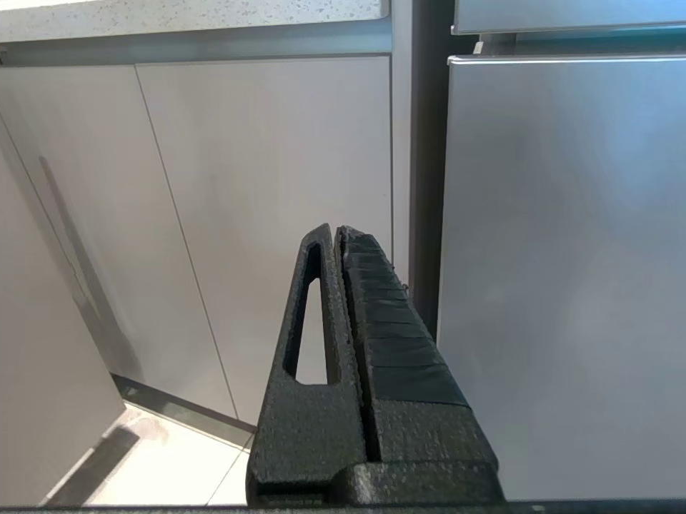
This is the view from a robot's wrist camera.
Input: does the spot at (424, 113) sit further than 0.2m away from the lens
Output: yes
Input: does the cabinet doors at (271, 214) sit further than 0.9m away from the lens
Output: no
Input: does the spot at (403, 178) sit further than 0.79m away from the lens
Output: no
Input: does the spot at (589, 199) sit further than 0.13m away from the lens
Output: yes
